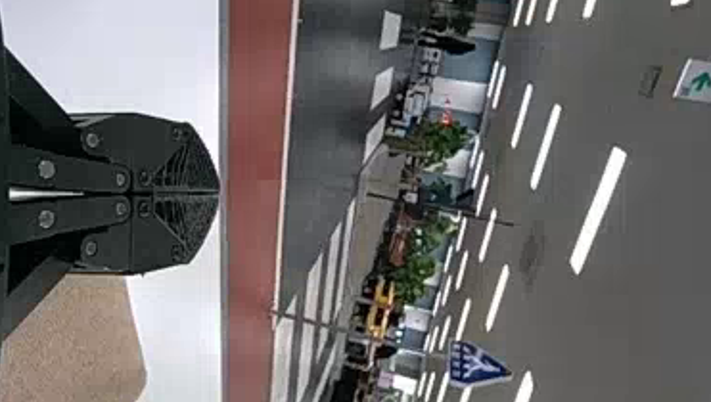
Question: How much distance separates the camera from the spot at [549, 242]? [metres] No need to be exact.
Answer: 5.03 metres

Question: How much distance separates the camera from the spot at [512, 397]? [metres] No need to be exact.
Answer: 5.17 metres

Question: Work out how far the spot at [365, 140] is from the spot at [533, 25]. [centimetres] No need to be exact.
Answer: 508 centimetres

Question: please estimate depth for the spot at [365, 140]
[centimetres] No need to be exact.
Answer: 660 centimetres

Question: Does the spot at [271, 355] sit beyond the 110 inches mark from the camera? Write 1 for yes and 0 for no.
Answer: 1

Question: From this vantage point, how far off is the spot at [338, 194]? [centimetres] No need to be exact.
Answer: 550 centimetres

